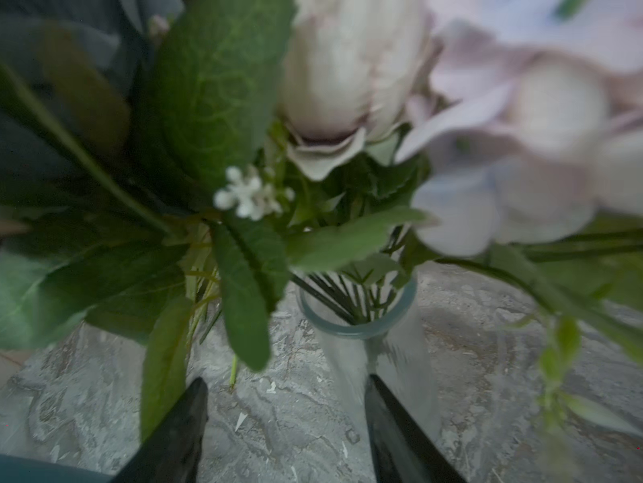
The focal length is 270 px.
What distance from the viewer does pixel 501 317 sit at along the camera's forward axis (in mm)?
323

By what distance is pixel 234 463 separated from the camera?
0.928 ft

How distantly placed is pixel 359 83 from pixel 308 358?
13.06 inches

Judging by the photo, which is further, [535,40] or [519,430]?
[519,430]

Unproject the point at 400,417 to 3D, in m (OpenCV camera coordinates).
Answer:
(0.020, 0.043, 0.075)

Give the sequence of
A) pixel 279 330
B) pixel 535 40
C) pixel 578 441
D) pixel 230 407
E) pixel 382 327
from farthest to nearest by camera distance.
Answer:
pixel 279 330 > pixel 230 407 > pixel 578 441 > pixel 382 327 > pixel 535 40

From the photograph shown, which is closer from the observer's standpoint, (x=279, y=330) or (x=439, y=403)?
(x=439, y=403)

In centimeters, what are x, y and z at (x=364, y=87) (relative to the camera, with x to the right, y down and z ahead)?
(0.9, -3.1, 6.0)

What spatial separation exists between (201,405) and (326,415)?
0.25 meters

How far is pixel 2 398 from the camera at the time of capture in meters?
0.43

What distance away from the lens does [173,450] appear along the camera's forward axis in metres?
0.06

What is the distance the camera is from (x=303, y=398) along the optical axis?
1.024 feet

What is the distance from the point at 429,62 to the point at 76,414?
0.58 m

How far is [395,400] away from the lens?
0.08 metres

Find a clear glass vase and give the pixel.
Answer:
[359, 330]

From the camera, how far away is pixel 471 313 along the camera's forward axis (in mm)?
333

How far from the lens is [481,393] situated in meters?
0.28

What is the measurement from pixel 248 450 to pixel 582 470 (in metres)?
0.28
